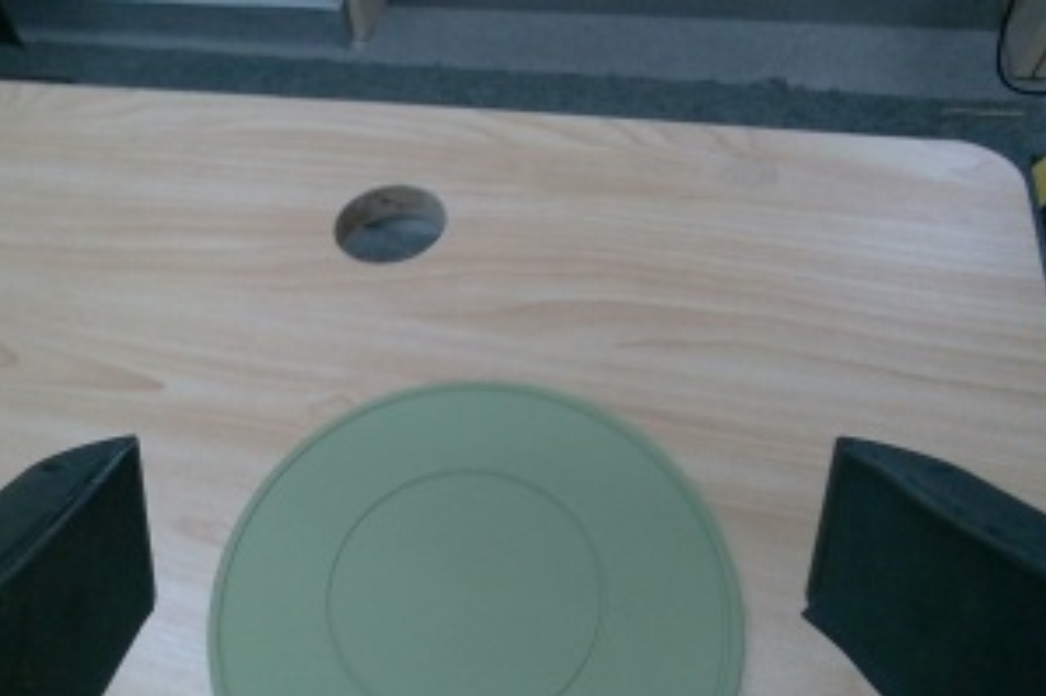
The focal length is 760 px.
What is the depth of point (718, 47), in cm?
127.4
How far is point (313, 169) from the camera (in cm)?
36.1
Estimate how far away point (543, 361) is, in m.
0.282
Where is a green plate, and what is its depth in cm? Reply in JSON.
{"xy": [474, 620], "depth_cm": 22.6}
